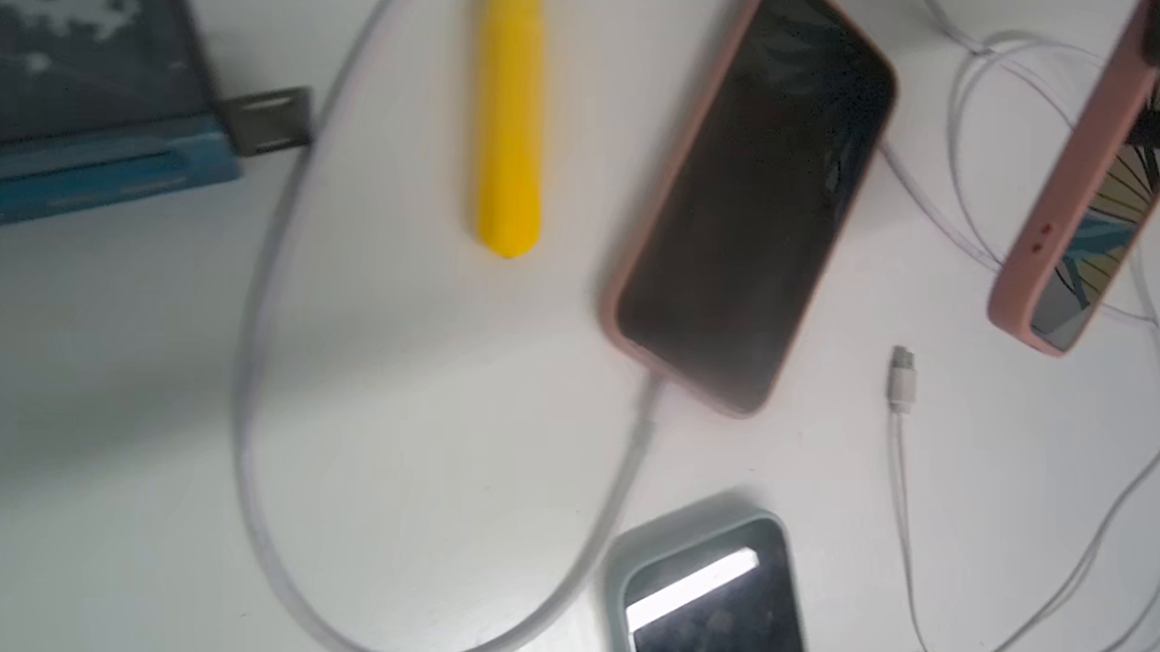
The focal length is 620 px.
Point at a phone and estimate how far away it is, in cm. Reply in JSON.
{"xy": [712, 289], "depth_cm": 21.8}
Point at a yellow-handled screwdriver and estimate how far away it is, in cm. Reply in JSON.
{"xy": [510, 75], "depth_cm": 18.3}
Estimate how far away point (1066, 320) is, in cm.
15.2
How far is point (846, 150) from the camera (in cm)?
23.8
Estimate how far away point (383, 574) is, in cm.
18.6
